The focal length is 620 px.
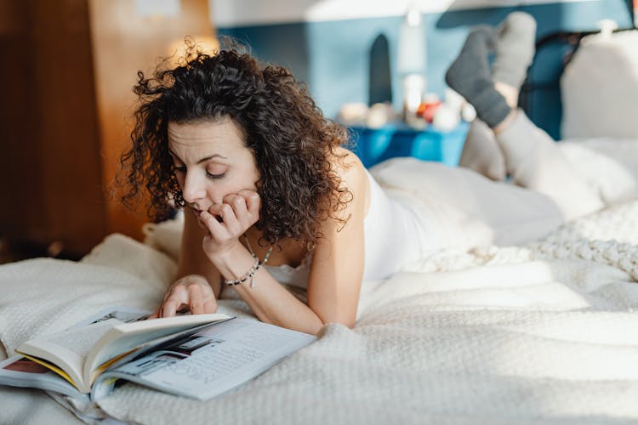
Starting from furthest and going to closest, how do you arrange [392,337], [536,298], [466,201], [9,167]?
1. [9,167]
2. [466,201]
3. [536,298]
4. [392,337]

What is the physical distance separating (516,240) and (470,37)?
2.75 feet

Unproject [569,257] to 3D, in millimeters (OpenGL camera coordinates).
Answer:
(567, -101, -1411)

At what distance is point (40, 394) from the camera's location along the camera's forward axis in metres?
0.92

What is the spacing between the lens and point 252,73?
3.67 feet

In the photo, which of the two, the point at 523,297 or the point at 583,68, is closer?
the point at 523,297

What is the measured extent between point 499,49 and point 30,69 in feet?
7.97

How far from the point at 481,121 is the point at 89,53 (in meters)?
1.96

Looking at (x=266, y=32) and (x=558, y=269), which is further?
(x=266, y=32)

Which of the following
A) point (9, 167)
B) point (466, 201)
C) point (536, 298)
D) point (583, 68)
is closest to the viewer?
point (536, 298)

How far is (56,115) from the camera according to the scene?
10.6ft

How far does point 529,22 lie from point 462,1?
96 cm

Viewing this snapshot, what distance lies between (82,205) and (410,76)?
181 cm

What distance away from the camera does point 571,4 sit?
2.91 m

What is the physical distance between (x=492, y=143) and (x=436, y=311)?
1.09 metres

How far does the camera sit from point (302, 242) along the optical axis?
126 centimetres

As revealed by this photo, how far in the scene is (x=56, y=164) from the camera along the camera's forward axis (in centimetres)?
331

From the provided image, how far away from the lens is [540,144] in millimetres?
1947

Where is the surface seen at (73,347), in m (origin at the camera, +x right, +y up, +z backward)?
(-0.37, -0.20, -0.94)

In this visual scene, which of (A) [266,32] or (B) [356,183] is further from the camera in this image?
(A) [266,32]

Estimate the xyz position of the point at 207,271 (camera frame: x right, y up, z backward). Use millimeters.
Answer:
(-249, -131, -1385)

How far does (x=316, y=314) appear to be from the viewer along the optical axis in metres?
1.23

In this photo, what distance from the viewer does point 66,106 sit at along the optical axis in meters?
3.18
